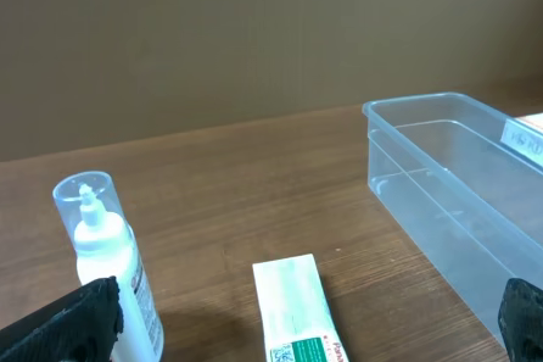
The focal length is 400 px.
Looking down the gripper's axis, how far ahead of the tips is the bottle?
approximately 10.4cm
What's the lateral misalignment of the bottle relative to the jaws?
11.6cm to the left
